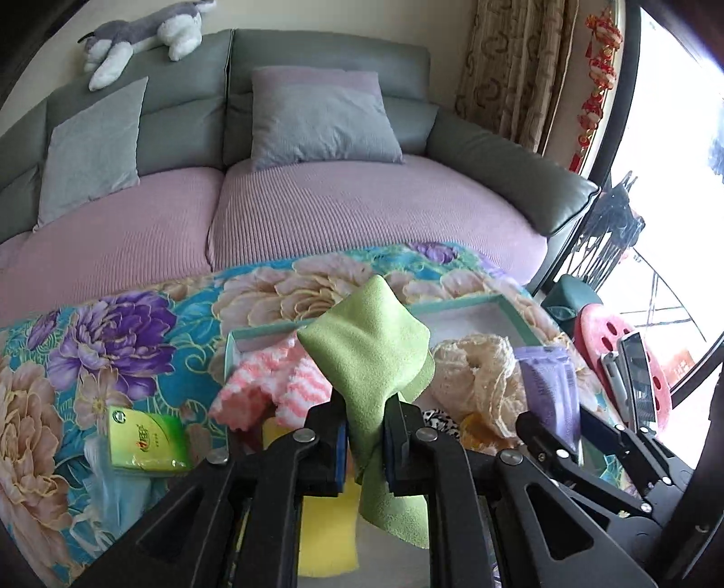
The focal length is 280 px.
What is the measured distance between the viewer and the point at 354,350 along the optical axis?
99 millimetres

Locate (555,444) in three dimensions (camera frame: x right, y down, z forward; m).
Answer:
(0.105, 0.072, 0.109)

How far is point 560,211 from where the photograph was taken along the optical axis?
0.578m

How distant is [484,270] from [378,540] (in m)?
0.364

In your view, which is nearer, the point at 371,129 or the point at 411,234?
the point at 411,234

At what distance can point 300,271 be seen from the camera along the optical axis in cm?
32.8

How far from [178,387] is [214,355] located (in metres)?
0.047

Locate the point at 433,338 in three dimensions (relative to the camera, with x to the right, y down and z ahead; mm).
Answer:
(73, 27, 271)

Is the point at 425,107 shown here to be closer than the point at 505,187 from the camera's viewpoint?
No

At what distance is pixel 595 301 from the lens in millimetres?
752

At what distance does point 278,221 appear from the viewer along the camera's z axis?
0.414m

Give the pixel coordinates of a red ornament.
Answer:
(597, 54)

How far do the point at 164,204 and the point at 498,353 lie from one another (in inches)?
24.14

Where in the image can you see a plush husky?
(145,32)

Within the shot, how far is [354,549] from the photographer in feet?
0.391

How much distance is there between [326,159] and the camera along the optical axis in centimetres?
61.5

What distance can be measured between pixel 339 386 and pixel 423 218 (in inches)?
17.65

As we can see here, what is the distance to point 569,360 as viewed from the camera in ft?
0.520

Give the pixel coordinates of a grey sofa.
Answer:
[326, 49]

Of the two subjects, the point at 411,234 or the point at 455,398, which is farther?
the point at 411,234
